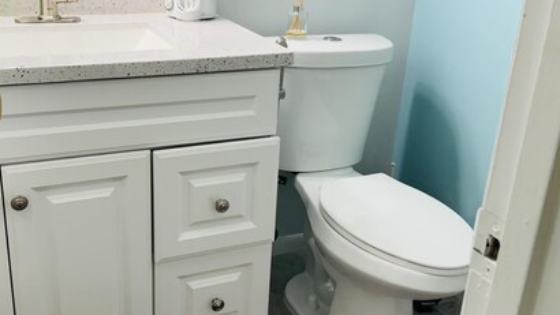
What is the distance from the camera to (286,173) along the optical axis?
1971 mm

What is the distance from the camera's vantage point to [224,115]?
1.31 m

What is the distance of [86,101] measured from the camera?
116 cm

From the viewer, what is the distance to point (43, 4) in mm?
1490

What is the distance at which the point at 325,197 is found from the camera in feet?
5.28

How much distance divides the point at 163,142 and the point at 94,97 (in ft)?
0.60

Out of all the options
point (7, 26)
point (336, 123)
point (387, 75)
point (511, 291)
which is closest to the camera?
point (511, 291)

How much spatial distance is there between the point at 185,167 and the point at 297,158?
1.67 ft

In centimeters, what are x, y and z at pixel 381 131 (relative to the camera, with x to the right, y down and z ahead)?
(36, -9, 217)

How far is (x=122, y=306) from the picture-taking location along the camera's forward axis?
4.50ft

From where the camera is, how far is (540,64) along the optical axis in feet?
1.49

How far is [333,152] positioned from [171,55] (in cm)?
70

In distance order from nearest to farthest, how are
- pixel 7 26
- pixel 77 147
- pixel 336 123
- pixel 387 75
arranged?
pixel 77 147
pixel 7 26
pixel 336 123
pixel 387 75

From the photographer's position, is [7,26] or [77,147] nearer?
[77,147]

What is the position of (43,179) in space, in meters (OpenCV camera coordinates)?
(-0.48, 0.04, 1.17)

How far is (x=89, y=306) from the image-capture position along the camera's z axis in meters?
1.33

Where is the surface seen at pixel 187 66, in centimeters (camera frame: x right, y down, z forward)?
(-19, -19, 121)

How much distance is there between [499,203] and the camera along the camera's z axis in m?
0.52

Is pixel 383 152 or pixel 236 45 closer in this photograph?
pixel 236 45

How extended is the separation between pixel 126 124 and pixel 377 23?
1088 mm

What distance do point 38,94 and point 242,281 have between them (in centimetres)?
69

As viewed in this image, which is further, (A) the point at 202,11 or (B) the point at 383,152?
(B) the point at 383,152

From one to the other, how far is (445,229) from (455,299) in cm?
62
